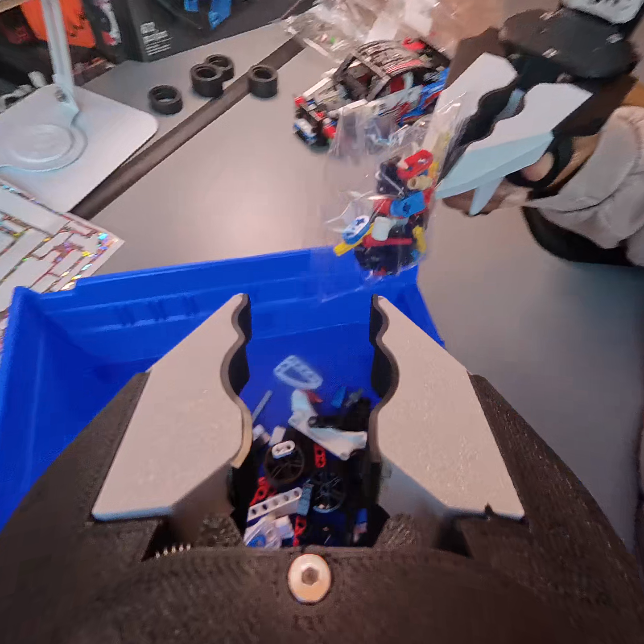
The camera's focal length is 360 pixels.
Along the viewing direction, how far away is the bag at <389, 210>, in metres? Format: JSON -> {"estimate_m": 0.156}
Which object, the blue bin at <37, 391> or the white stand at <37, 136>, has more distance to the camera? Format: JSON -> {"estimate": "white stand"}
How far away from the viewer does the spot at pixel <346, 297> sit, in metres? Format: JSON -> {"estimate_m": 0.317}
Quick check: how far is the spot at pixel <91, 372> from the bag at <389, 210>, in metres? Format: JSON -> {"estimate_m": 0.259}
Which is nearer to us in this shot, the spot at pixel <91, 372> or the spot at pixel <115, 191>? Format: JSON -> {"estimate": "spot at pixel <91, 372>"}
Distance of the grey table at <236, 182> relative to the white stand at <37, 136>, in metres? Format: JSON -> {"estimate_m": 0.230}
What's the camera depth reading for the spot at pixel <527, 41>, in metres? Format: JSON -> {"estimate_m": 0.211}
